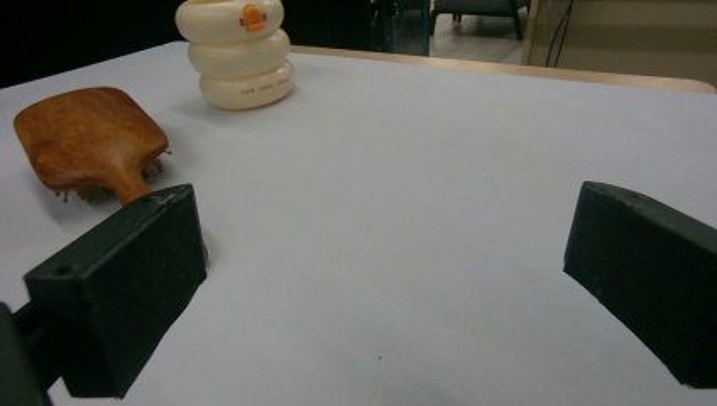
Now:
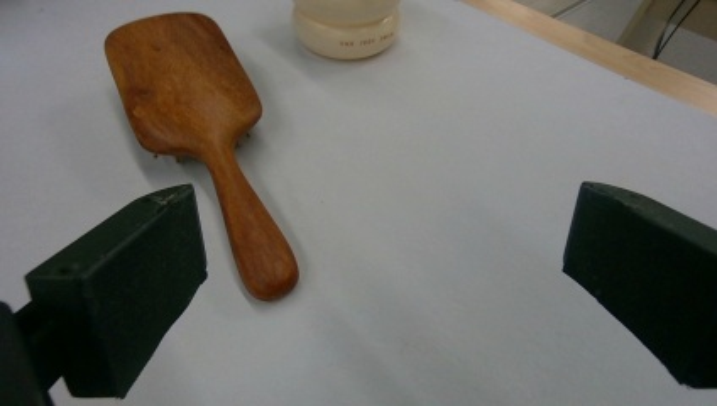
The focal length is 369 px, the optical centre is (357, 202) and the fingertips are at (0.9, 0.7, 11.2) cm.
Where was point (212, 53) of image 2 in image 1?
[117, 107]
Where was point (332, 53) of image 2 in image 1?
[237, 104]
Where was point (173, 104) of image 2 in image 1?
[77, 144]
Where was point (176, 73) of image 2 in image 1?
[81, 124]
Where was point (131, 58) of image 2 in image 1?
[37, 122]
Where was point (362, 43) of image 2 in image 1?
[261, 88]
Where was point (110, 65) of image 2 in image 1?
[18, 133]
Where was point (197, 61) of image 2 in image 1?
[102, 114]
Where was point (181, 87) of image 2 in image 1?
[86, 131]
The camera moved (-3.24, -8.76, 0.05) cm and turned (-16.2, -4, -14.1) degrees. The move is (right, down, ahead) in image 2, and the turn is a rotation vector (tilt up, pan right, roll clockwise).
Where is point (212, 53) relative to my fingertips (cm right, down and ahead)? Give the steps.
Same point in image 1: (117, 107)
Lens distortion: small
Corrected for the turn = (117, 107) rotated by (16.2, 4, 14.1) degrees = (167, -70)
Parallax in y = -70 − 53 = -123 px
Pixels from centre = -70 − 202 = -272 px
Depth = (focal length × move down − pixels from centre × move ahead) / parallax = (369 × (-8.76) − (-272) × 0.05) / (-123) = (-3232.44 − (-13.6)) / (-123) = -3218.84 / (-123) = 26.2 cm
Right of the camera ≈ -10.4 cm
Down from the camera ≈ -10.7 cm
Offset = (right, down, depth) − fingertips = (-10.4, -10.7, 26.2) − (0.9, 0.7, 11.2) = (-11.3, -11.4, 15.0) cm
Between the fingers? no
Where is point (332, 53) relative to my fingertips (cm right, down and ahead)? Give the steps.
Same point in image 1: (237, 104)
Lens distortion: small
Corrected for the turn = (237, 104) rotated by (16.2, 4, 14.1) degrees = (295, -44)
Parallax in y = -44 − 53 = -97 px
Pixels from centre = -44 − 202 = -246 px
Depth = (focal length × move down − pixels from centre × move ahead) / parallax = (369 × (-8.76) − (-246) × 0.05) / (-97) = (-3232.44 − (-12.3)) / (-97) = -3220.14 / (-97) = 33.2 cm
Right of the camera = (x − centre x) × depth / focal length = (332 − 357) × 33.2 / 369 = -2.2 cm
Down from the camera = (y − centre y) × depth / focal length = (53 − 202) × 33.2 / 369 = -13.4 cm
Offset = (right, down, depth) − fingertips = (-2.2, -13.4, 33.2) − (0.9, 0.7, 11.2) = (-3.1, -14.1, 22.0) cm
Between the fingers? no
